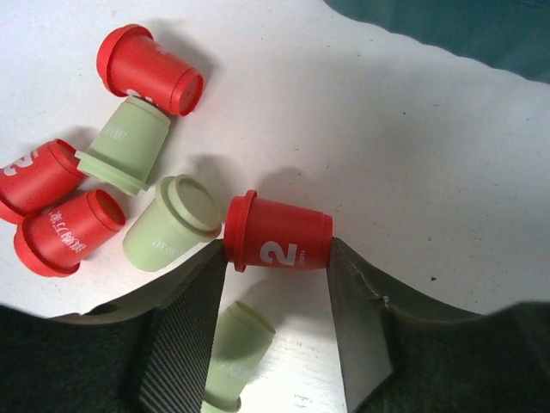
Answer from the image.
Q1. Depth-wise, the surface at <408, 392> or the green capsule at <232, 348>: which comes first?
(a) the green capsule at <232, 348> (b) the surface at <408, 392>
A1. (b) the surface at <408, 392>

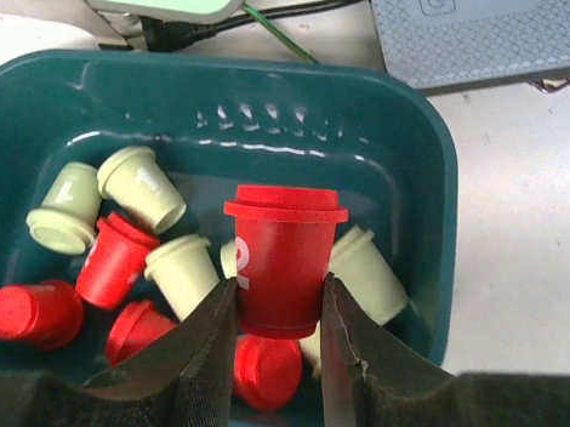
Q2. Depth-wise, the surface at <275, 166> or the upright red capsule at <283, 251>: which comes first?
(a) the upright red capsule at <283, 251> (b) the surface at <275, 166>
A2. (a) the upright red capsule at <283, 251>

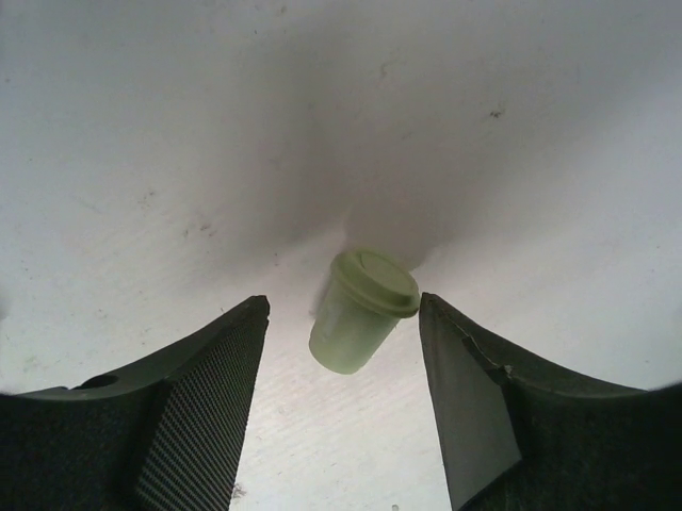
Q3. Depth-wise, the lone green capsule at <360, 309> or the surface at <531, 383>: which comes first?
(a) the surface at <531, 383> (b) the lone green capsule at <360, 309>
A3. (a) the surface at <531, 383>

